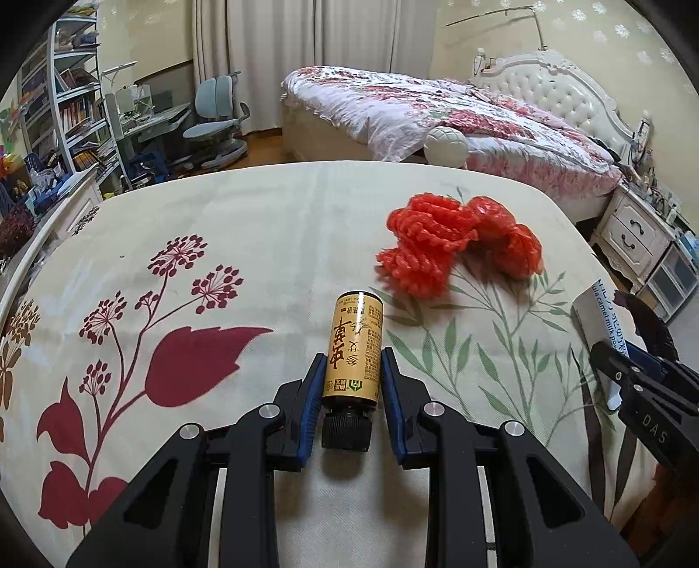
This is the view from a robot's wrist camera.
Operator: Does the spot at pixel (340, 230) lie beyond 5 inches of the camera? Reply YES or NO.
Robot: YES.
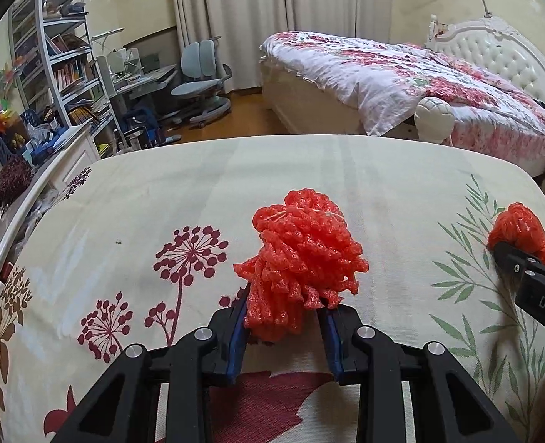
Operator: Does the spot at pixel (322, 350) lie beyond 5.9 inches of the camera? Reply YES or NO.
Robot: NO.
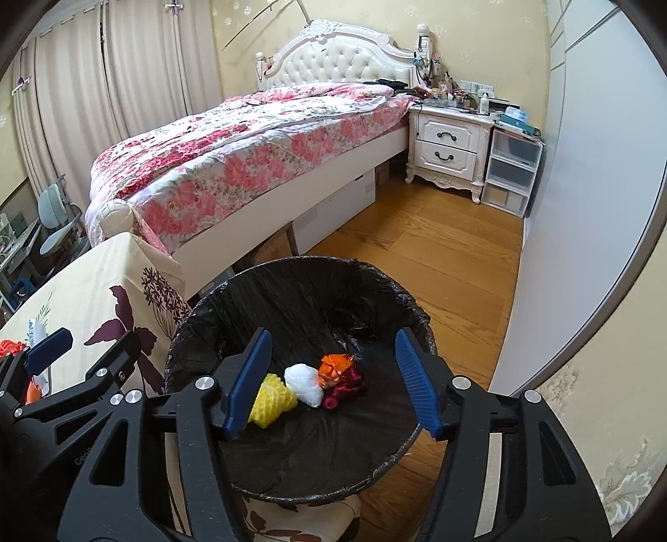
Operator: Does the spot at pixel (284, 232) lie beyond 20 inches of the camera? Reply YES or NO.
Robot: YES.
